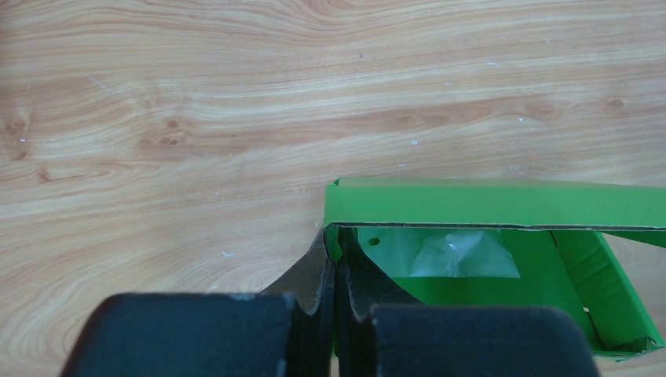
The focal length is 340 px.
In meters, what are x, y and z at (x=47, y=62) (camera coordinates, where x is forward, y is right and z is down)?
(0.208, -0.181, -0.080)

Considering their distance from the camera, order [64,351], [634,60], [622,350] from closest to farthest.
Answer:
[622,350]
[64,351]
[634,60]

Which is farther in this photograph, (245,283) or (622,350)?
(245,283)

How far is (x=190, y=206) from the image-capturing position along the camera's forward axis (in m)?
0.194

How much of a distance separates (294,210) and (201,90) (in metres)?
0.094

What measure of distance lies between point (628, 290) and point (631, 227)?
7.1cm

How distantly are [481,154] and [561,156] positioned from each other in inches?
1.98

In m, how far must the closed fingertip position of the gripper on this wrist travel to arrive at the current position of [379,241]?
0.038

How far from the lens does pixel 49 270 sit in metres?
0.186

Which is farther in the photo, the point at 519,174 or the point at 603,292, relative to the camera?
the point at 519,174

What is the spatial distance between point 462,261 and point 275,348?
161 millimetres

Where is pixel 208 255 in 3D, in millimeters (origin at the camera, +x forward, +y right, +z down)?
(189, -73, 36)

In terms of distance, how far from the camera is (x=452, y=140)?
206mm

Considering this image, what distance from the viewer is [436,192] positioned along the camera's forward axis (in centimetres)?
9.8

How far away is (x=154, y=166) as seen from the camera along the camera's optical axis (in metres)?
0.198

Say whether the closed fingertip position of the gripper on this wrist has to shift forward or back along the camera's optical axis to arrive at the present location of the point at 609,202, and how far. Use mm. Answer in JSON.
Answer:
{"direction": "back", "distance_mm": 54}

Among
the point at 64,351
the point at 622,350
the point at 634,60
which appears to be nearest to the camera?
the point at 622,350

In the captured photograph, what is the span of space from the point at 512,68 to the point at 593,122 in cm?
6.0

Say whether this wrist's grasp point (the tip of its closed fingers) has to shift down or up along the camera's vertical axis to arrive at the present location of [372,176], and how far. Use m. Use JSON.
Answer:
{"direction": "up", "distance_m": 0.026}

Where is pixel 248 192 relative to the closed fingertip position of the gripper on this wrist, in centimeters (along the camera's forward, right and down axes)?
(4.7, -5.1, -1.7)

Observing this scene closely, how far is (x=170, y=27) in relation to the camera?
0.704ft

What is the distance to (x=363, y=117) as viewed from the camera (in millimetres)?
207

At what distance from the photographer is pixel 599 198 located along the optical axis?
9.7cm

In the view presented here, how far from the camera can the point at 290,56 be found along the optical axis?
213 millimetres

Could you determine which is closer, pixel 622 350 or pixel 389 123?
pixel 622 350

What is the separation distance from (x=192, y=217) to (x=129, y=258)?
40 millimetres

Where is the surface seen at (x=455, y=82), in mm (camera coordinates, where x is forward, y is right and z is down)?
(212, 73, -68)
